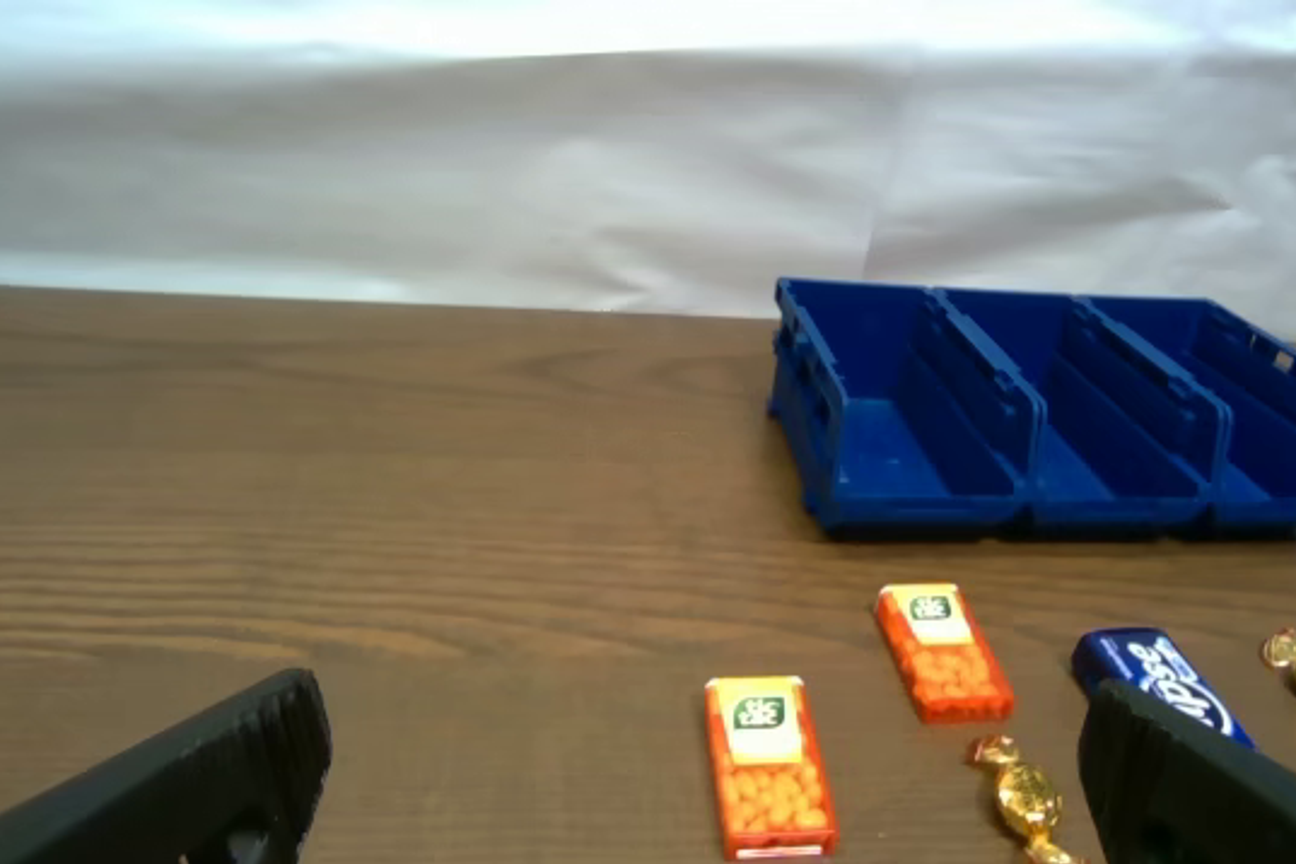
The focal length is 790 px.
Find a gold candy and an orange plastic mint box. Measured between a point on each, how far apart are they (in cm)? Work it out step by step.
Gold candy: at (1029, 800), depth ≈ 26.5 cm
Orange plastic mint box: at (771, 783), depth ≈ 26.4 cm
Offset across the image ≈ 8.8 cm
Depth offset = 26.5 - 26.4 = 0.1 cm
Distance = √(offset across the image² + depth offset²) = √(8.8² + 0.1²) = 8.8 cm
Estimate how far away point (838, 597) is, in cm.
36.2
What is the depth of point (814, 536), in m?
0.398
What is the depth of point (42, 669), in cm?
29.0
